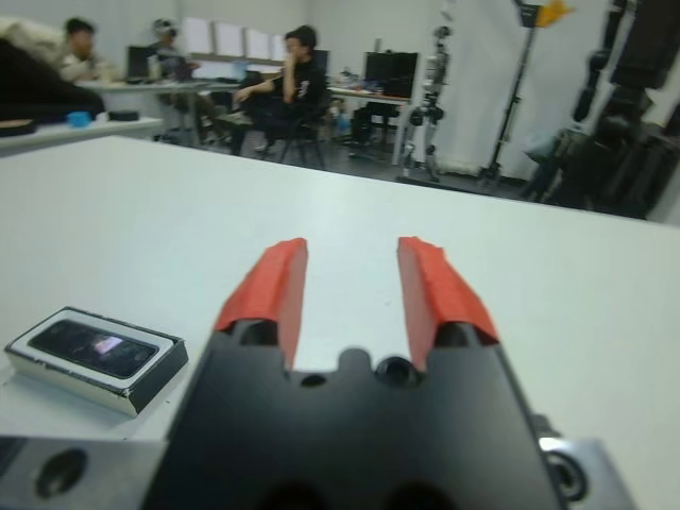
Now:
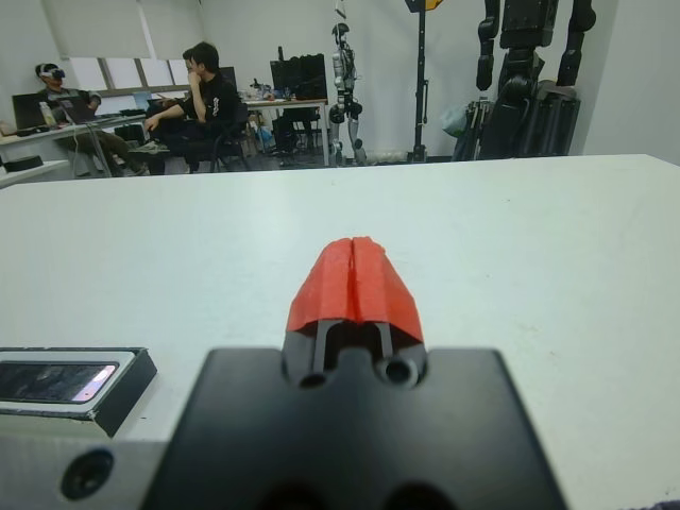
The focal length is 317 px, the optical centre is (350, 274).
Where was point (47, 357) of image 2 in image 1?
[103, 326]
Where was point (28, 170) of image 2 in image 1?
[127, 122]
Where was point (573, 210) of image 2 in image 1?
[634, 291]
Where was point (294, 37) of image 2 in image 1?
[394, 32]
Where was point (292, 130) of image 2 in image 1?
[370, 122]
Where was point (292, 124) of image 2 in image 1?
[371, 117]
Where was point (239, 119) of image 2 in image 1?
[322, 104]
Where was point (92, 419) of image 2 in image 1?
[127, 396]
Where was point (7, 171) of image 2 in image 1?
[109, 119]
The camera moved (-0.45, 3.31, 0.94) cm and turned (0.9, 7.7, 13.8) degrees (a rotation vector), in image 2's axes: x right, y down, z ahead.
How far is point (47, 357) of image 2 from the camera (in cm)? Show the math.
In image 1: (103, 326)
Lens distortion: small
Corrected for the turn = (103, 326) rotated by (-0.9, -7.7, -13.8) degrees = (49, 408)
Parallax in y = 408 - 357 = 51 px
Pixels from centre = 408 - 274 = 134 px
Depth = (focal length * move down - pixels from centre * move ahead) / parallax = (317 * 3.31 - 134 * 0.94) / 51 = (1049.27 - 125.96) / 51 = 923.31 / 51 = 18.1 cm
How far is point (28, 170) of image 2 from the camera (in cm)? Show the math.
In image 1: (127, 122)
Lens distortion: too large to triangulate
Depth ~ 96.0 cm
